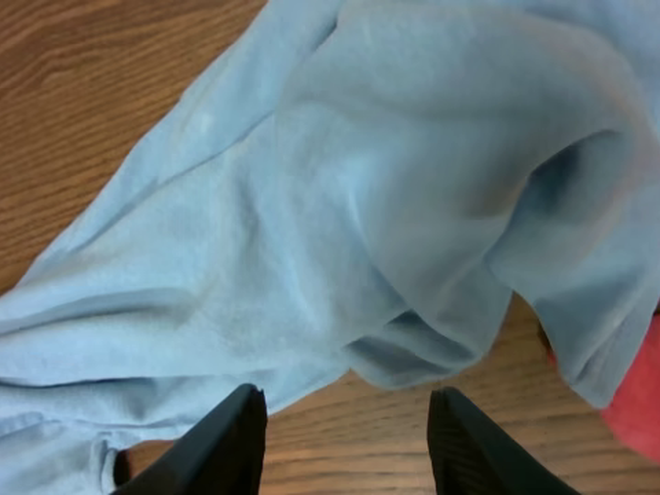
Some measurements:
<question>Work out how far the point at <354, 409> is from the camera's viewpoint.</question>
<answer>8.0 inches</answer>
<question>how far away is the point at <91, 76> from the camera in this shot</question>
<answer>8.1 inches</answer>
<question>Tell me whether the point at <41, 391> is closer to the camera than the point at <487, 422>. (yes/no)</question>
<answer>no</answer>
